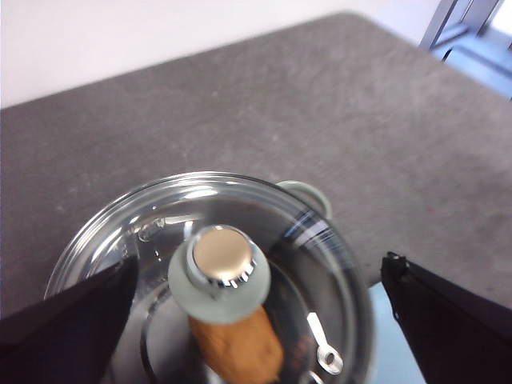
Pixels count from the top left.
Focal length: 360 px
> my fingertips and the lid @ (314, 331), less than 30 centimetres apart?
Yes
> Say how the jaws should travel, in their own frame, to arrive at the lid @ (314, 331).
4.6 centimetres to the right, then 15.9 centimetres down, then 14.6 centimetres forward
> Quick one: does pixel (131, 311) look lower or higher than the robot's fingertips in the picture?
Lower
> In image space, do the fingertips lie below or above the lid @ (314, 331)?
Above
